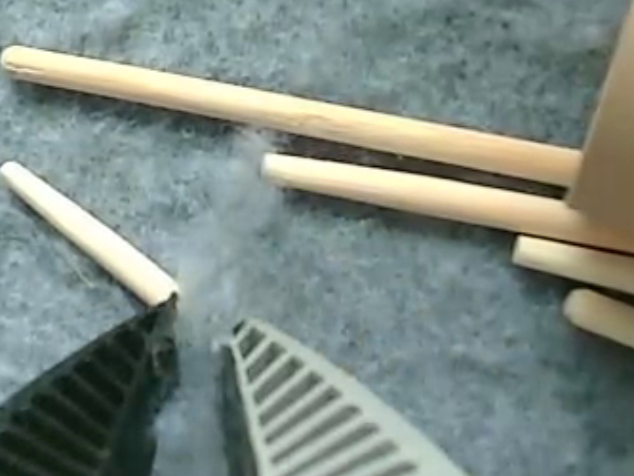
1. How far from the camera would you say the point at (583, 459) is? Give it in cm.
Depth: 13.7 centimetres.
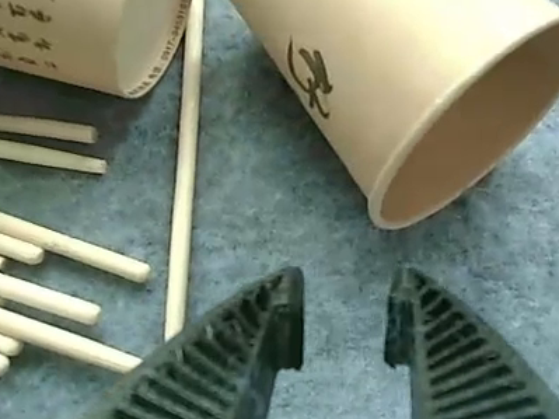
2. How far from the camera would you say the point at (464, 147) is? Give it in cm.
Depth: 19.1 centimetres.
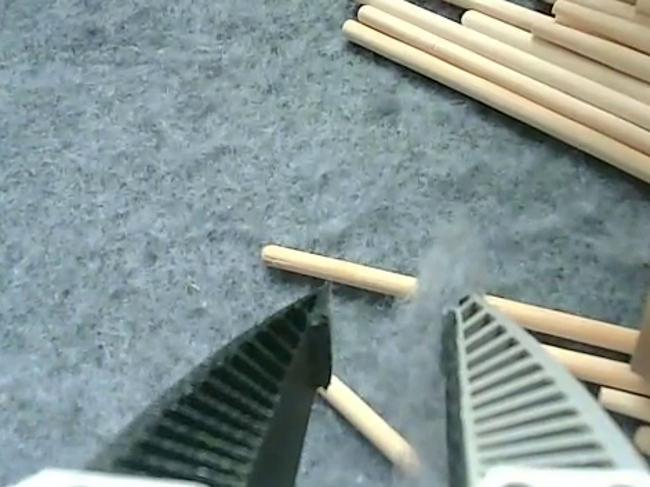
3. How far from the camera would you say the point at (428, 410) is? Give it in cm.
Depth: 15.2 centimetres.
